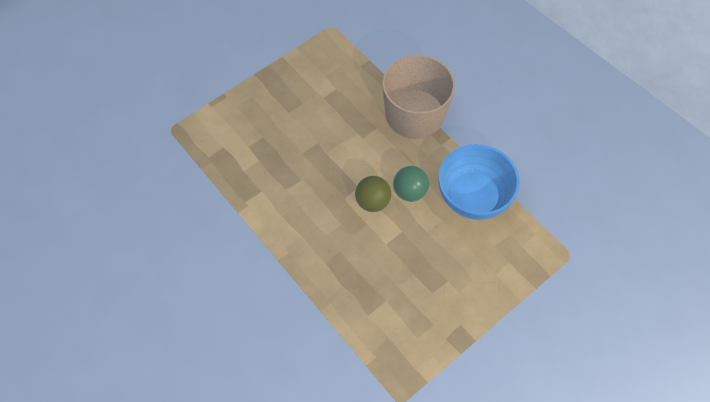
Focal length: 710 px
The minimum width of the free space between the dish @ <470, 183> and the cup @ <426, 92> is 1.8 inches.
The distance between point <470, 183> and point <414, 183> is 3.3 inches.
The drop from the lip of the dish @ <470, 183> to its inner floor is 1.4 inches.
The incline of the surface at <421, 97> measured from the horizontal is 0 degrees.
